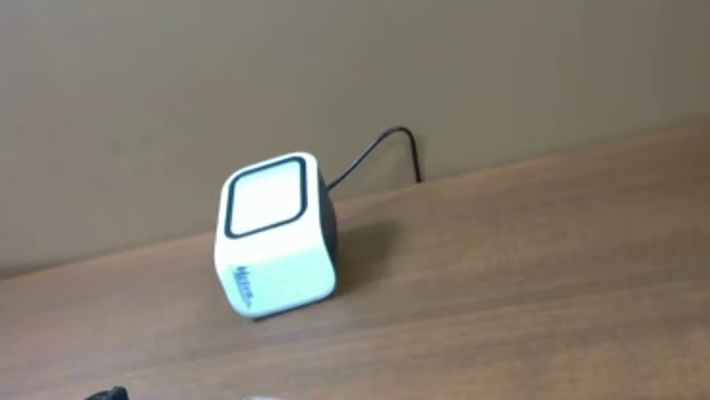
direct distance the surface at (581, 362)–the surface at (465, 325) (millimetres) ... 88
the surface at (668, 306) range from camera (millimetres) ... 357
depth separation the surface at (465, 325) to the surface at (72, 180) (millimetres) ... 321
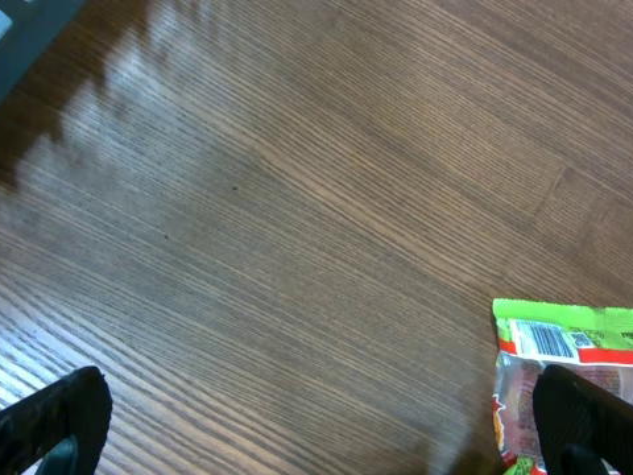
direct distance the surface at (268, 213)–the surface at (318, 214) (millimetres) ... 28
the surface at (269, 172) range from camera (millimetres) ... 244
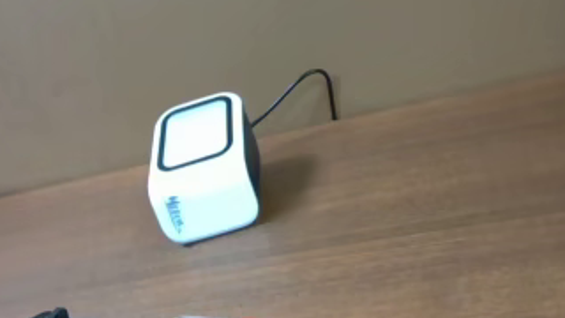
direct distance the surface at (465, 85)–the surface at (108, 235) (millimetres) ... 396
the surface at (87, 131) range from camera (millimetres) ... 720
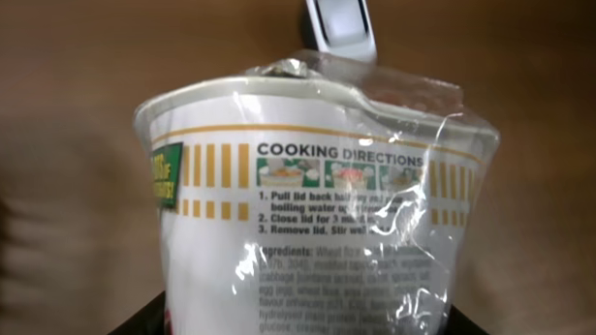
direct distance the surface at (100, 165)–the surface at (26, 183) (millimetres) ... 85
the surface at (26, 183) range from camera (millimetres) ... 394
